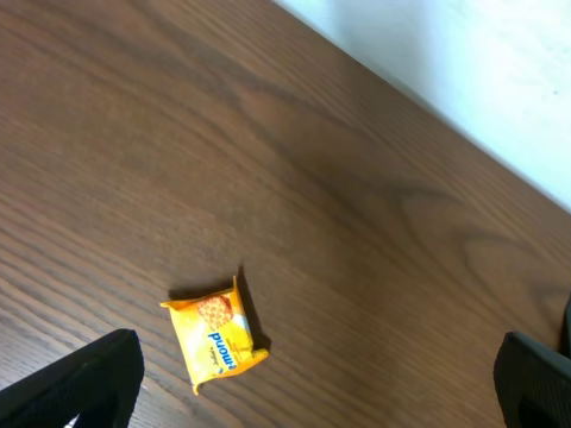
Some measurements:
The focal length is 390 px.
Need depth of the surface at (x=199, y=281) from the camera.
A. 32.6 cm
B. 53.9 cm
A
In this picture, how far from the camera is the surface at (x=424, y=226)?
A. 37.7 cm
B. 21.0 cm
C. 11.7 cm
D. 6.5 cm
A
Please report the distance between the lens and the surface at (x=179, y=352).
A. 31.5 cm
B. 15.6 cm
A
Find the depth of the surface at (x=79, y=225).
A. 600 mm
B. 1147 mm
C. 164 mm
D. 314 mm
D
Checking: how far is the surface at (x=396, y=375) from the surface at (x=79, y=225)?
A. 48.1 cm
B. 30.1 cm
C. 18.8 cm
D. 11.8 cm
B
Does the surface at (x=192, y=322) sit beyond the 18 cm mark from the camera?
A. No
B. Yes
B
